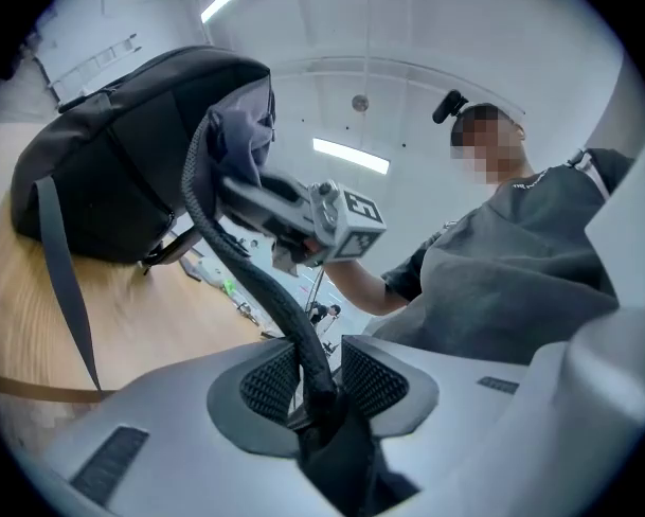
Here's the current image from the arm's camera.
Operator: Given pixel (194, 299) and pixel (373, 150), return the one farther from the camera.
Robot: Pixel (373, 150)
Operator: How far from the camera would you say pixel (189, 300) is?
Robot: 1.2 feet
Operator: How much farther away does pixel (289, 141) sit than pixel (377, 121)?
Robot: 4.6 feet
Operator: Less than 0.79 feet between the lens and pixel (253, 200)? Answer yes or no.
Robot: Yes
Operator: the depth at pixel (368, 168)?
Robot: 9.6 feet
